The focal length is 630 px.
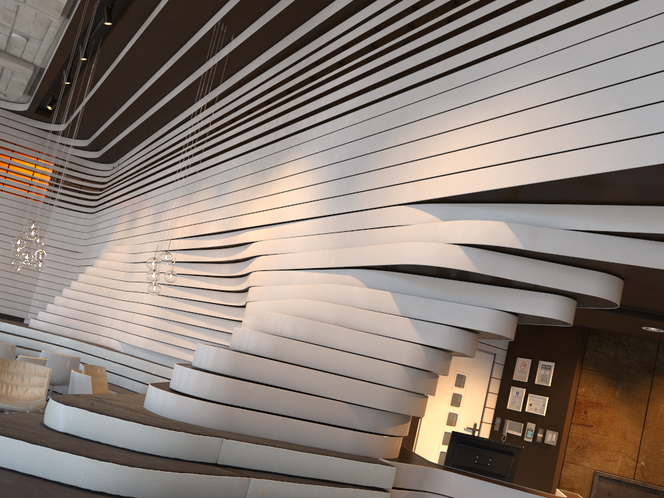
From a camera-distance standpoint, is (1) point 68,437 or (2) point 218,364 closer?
(1) point 68,437

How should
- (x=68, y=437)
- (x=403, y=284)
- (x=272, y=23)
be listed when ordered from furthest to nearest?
(x=272, y=23), (x=403, y=284), (x=68, y=437)

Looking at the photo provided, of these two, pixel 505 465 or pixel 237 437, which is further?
pixel 505 465

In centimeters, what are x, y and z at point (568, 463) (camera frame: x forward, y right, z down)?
(644, 251, 227)

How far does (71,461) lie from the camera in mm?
3231

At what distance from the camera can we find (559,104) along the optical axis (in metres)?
4.00

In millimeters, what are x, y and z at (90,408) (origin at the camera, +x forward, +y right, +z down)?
(3702, -1453, 953)

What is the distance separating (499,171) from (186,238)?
6257 millimetres

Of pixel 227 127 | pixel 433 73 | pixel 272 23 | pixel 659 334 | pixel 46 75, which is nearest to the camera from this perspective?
pixel 433 73

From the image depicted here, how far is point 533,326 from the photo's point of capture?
7.24 m

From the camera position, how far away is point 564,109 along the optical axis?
3.95m

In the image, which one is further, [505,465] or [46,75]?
[46,75]

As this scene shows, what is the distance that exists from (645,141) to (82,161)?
53.4 feet

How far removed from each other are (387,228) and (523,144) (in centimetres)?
138

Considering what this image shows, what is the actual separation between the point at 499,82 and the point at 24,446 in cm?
380

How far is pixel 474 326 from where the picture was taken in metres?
4.51

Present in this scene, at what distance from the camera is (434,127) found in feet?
16.5

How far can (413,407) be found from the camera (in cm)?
464

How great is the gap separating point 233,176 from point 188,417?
16.3 ft

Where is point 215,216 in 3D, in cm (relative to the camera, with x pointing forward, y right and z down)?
(866, -159, -43)

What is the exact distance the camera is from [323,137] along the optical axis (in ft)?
21.6

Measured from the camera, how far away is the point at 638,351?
6.55 meters

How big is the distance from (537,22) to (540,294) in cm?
184
